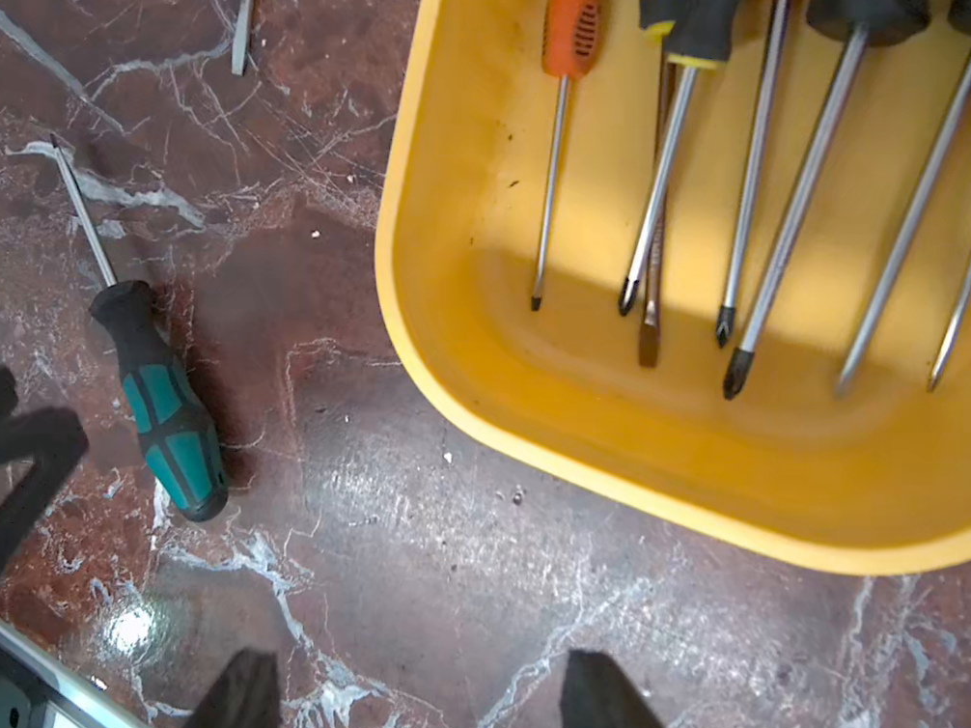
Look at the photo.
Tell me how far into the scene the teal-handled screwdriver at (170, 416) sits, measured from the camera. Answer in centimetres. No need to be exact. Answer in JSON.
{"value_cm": 27}
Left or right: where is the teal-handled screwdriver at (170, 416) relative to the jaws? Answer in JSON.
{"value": "left"}
